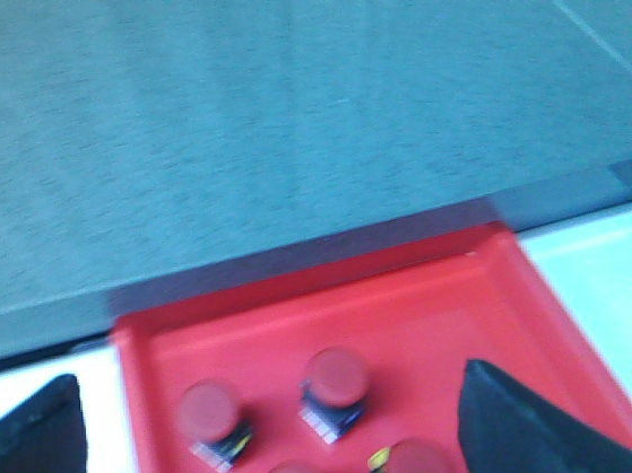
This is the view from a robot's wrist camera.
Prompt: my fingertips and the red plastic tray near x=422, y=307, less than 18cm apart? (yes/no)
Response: No.

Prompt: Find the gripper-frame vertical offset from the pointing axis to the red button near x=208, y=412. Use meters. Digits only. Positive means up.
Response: -0.13

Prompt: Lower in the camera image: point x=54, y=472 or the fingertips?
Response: Point x=54, y=472.

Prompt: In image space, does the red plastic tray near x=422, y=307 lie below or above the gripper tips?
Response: Above.

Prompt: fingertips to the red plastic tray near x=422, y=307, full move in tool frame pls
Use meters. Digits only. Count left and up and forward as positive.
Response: -0.12, -0.12, 0.31

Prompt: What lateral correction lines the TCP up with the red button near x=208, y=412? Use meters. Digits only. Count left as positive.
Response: 0.04

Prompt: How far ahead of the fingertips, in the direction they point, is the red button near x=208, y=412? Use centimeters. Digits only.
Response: 18

